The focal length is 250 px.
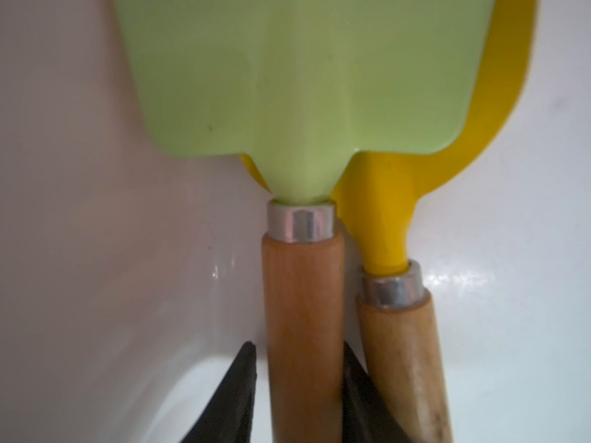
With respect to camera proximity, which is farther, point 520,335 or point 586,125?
point 520,335

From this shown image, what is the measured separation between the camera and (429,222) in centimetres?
7.9

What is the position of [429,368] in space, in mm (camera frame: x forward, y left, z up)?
(70, -37, -39)

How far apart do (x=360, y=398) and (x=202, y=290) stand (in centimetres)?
6.2

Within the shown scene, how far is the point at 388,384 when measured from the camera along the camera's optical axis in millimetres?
72

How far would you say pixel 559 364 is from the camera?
0.298 ft

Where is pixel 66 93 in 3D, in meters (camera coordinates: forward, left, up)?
(0.075, 0.070, 0.037)

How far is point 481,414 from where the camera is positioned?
10.1 cm

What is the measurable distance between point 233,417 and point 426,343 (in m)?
0.055

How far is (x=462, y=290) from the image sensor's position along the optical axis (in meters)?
0.085

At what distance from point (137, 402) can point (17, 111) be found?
0.384ft

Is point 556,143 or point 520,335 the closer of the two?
point 556,143

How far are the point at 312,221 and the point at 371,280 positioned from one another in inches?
1.04

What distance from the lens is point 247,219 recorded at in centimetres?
8.3

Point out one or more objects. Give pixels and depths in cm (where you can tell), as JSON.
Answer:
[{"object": "yellow shovel", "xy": [379, 215], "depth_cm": 6.8}, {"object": "pale green shovel", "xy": [306, 76]}]

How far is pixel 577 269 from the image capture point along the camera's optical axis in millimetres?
79

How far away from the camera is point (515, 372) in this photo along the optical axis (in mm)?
93
